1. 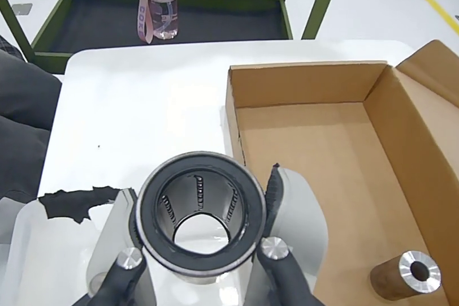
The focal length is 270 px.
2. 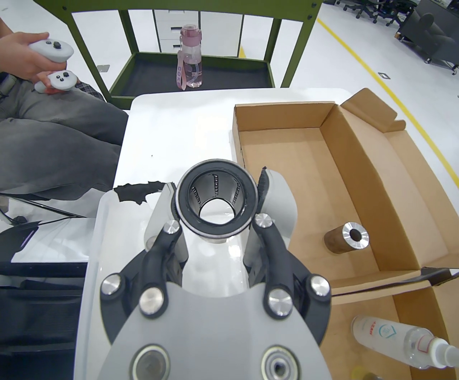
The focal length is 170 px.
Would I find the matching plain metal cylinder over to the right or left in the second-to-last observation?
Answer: right
